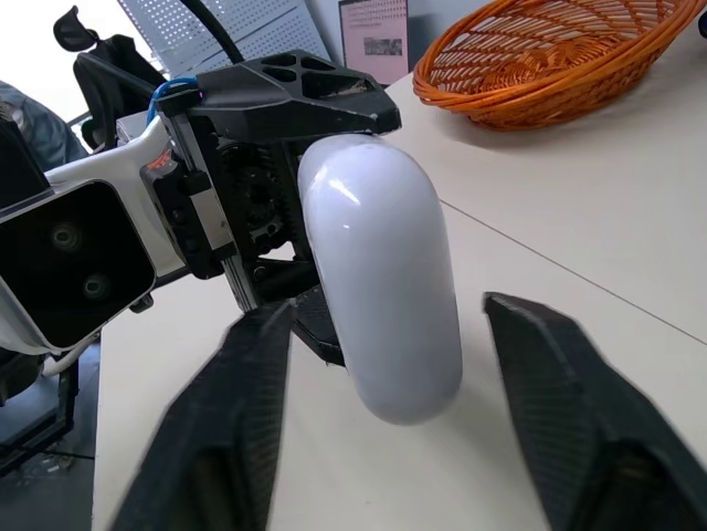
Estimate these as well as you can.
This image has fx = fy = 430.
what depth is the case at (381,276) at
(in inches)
3.0 in from the camera.
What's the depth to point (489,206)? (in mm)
The camera is 398 mm from point (489,206).
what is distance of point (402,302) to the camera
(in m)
0.079 m from the camera.
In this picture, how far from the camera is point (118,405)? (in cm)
I'd estimate 41.4 cm.
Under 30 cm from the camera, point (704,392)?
Yep
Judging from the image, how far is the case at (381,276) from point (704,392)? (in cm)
Approximately 24.2 cm.
